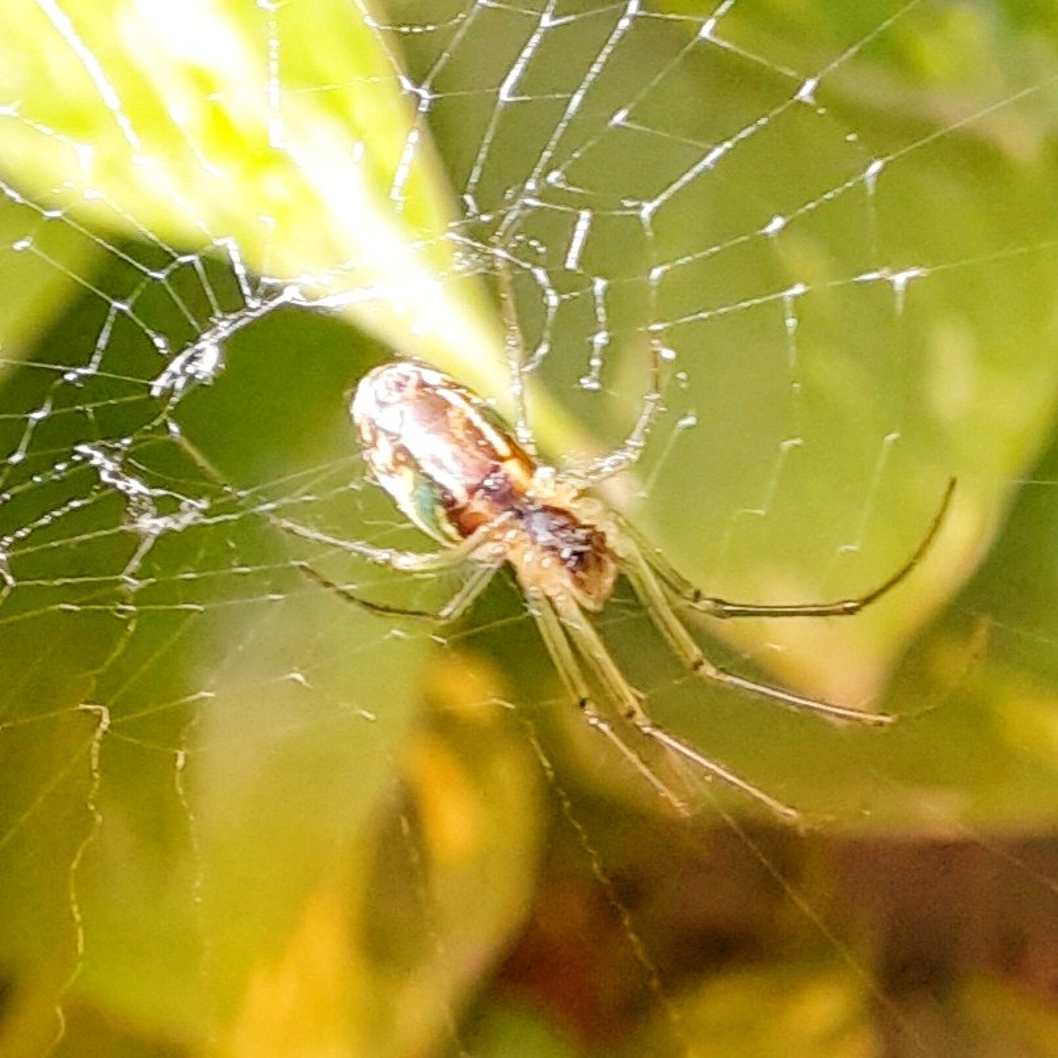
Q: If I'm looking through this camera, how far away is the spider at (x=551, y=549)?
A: 4.0 cm.
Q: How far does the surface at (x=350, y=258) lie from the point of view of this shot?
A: 3.6 cm.
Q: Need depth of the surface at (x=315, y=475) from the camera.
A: 3.8 cm.
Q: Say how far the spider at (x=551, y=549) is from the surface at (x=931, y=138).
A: 1.0 cm.
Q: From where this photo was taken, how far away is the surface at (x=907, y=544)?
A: 3.9 cm.
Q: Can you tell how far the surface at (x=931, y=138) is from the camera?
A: 3.9 cm.
